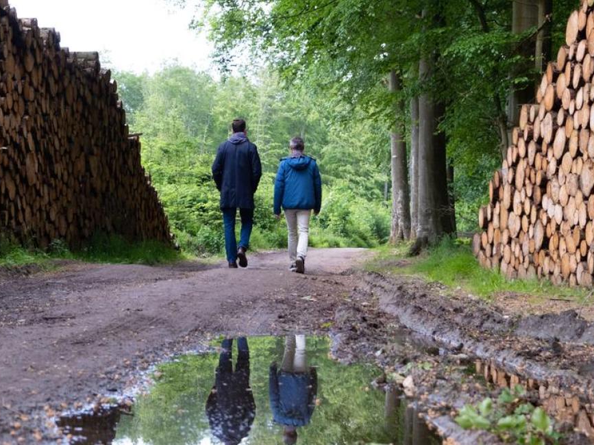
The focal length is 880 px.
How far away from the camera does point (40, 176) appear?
41.7ft

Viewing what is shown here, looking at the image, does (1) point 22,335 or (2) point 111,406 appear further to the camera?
(1) point 22,335

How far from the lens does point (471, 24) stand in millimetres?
13789

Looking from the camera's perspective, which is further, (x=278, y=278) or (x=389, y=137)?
(x=389, y=137)

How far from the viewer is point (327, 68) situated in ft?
54.1

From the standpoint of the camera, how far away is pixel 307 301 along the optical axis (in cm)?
773

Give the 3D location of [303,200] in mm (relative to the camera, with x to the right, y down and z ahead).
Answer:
(90, -288, 11728)

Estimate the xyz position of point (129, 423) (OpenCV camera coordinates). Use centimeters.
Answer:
(-66, 79, 342)

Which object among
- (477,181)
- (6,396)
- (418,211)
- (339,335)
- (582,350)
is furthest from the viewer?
(477,181)

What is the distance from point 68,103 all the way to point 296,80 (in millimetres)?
7988

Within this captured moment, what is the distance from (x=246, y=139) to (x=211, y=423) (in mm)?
9238

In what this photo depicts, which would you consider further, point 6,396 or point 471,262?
point 471,262

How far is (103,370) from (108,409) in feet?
2.33

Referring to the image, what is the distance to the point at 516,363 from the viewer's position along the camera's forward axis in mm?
4763

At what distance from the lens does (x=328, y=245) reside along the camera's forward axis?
34.6m

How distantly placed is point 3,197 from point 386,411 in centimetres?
888

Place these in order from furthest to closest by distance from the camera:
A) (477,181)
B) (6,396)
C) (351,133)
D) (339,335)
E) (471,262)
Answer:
(351,133)
(477,181)
(471,262)
(339,335)
(6,396)

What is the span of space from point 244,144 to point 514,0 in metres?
4.05

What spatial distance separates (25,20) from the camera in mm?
12719

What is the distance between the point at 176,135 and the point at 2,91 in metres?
26.9

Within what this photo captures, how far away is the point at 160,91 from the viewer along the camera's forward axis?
7404cm

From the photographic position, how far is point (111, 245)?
48.0 feet

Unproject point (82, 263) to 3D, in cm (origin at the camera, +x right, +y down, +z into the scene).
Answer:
(-284, 55, 1153)
